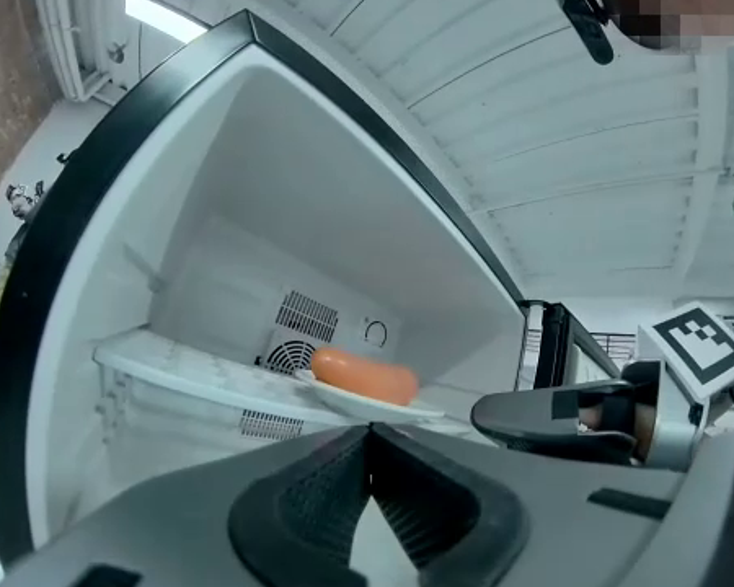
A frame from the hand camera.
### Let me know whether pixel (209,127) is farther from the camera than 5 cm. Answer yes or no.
Yes.

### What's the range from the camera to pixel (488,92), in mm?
Around 1268 mm.

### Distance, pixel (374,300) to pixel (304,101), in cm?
Around 29.7 cm.

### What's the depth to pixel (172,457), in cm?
Around 20.0 cm.

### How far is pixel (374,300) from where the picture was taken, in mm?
Around 381 mm.

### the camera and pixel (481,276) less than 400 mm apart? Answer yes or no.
Yes.

